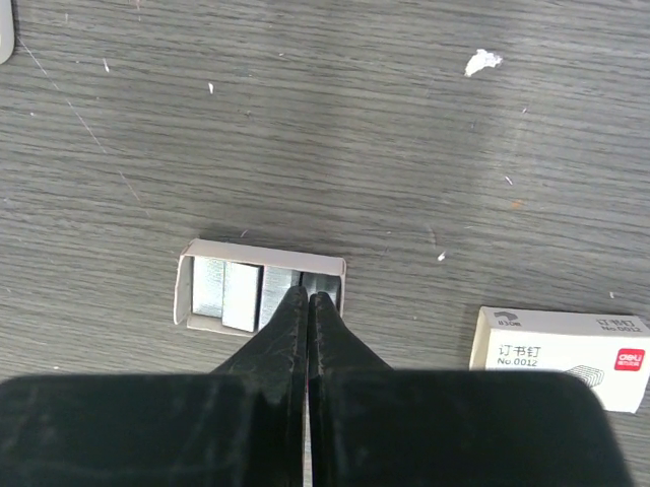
Question: Let me know the depth of the surface at column 348, row 120. Use centimeters. No need to be exact.
Answer: Approx. 14 centimetres.

Question: what's the gap in depth from the surface at column 218, row 378 to the surface at column 524, row 38
Use centimeters. No need to be exact.
Answer: Approx. 9 centimetres.

Question: If you stretched a string from the surface at column 524, row 38 straight to the surface at column 110, row 97, how long would it be (centimeters)? No need to be exact.
Answer: Approx. 13 centimetres.

Question: How far is the surface at column 521, row 337 from me, looking through this camera (centimeters)? No need to be exact.
Answer: Approx. 14 centimetres.

Question: Depth to the surface at column 110, row 97, please. Use centimeters. No need to be exact.
Answer: Approx. 14 centimetres.

Question: If you stretched a string from the surface at column 218, row 378 straight to the surface at column 354, row 190, how long would it be (centimeters)? No need to be exact.
Answer: Approx. 12 centimetres.

Question: Estimate the camera's range to the surface at column 504, row 151. Use centimeters. No need to be exact.
Answer: Approx. 14 centimetres.

Question: What's the distance to the surface at column 354, row 190 from the camera position (centimeters)? No need to be exact.
Answer: Approx. 15 centimetres.

